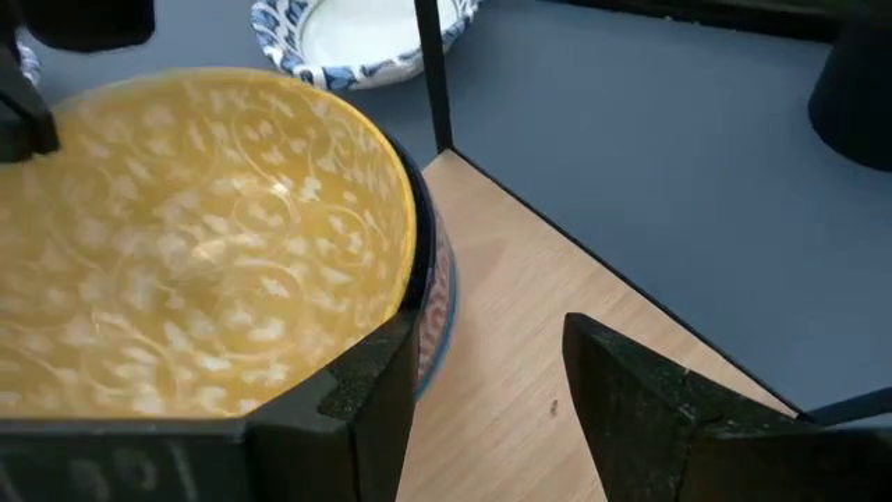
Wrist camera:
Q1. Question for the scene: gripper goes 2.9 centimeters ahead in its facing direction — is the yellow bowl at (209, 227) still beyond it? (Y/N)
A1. Y.

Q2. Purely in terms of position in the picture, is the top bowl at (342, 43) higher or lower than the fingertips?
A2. Higher.

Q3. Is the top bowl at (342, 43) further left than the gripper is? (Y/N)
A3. Y.

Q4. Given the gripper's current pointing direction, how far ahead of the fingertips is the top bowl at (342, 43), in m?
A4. 0.302

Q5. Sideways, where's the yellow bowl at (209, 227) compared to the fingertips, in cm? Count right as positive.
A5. -9.4

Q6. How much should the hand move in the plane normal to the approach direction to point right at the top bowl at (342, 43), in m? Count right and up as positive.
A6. [-0.099, 0.086]

